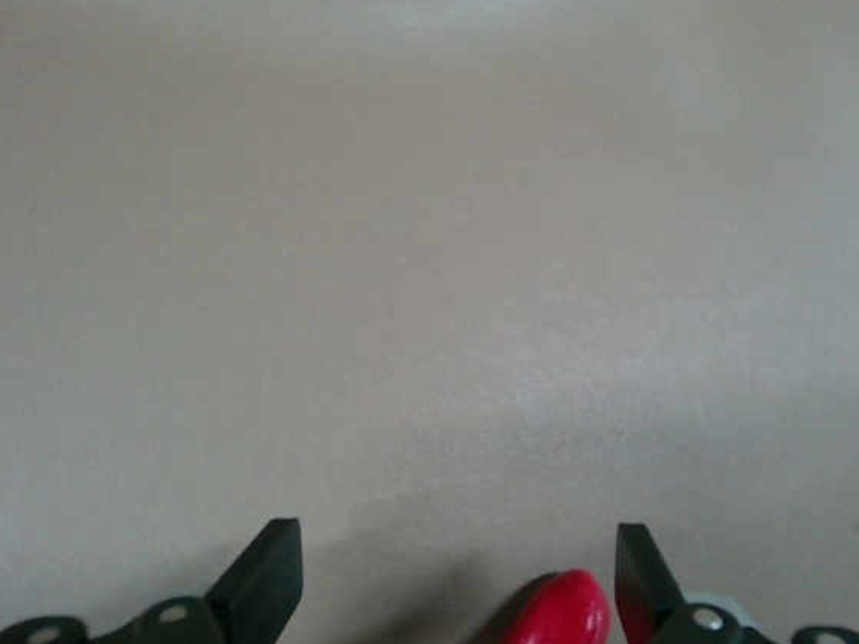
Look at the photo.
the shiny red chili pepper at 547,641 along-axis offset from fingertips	1.2 cm
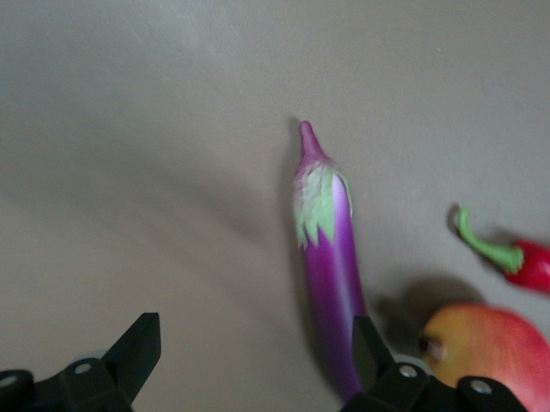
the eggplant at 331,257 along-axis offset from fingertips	4.5 cm
